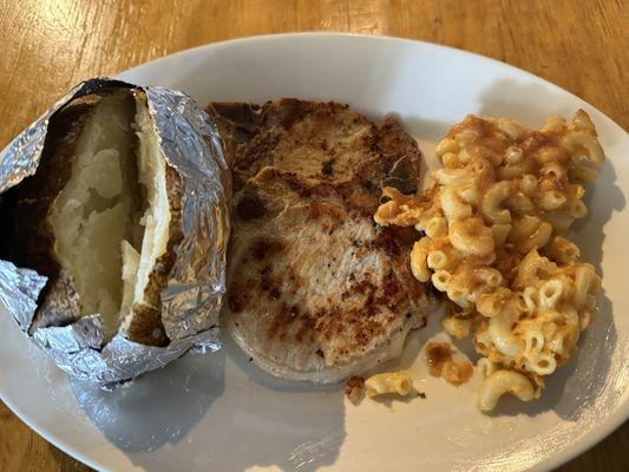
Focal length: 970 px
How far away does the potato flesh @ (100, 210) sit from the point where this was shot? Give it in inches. 15.3
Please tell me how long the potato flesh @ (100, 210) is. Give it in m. 0.095
